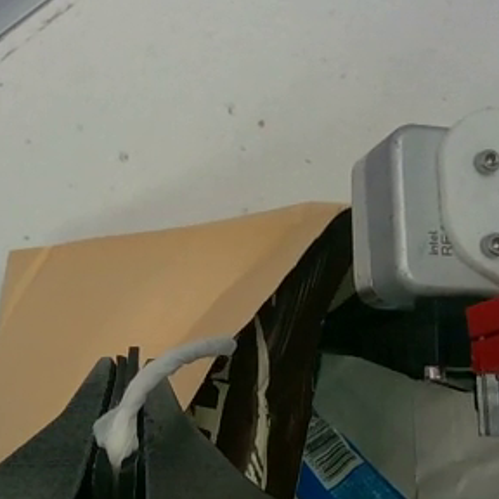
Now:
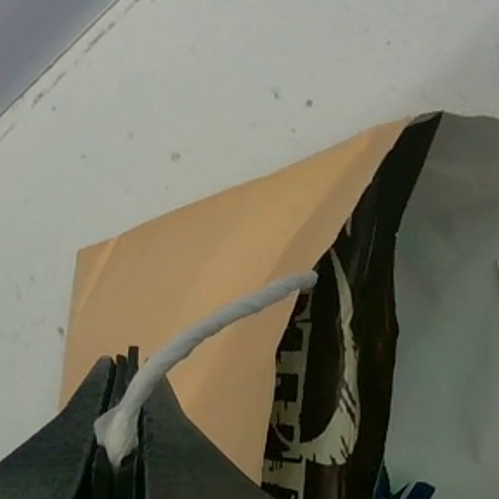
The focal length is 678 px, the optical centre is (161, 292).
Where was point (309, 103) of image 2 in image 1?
[261, 123]
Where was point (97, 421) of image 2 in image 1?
on the gripper
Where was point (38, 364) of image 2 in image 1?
out of view
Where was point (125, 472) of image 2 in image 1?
on the gripper
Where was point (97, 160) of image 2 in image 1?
[42, 147]
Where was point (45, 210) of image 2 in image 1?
out of view
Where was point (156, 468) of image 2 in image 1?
on the gripper
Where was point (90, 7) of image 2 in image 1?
out of view
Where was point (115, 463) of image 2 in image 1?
on the gripper
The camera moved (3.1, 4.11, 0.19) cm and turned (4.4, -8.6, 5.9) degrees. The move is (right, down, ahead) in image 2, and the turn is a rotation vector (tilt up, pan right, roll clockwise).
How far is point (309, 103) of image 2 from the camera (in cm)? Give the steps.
Same point in image 1: (261, 123)
Lens distortion: small
With the camera's turn undone = (261, 123) rotated by (-4.4, 8.6, -5.9) degrees = (350, 158)
Parallax in y = 158 − 103 = 55 px
Pixels from centre = 158 − 292 = -134 px
Depth = (focal length × move down − pixels from centre × move ahead) ÷ parallax = (678 × 4.11 − (-134) × 0.19) ÷ 55 = (2786.58 − (-25.46)) ÷ 55 = 2812.04 ÷ 55 = 51.1 cm
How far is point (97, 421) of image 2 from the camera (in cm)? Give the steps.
Same point in image 1: it moves with the camera, so can't triangulate
Depth by eye ≈ 10.7 cm
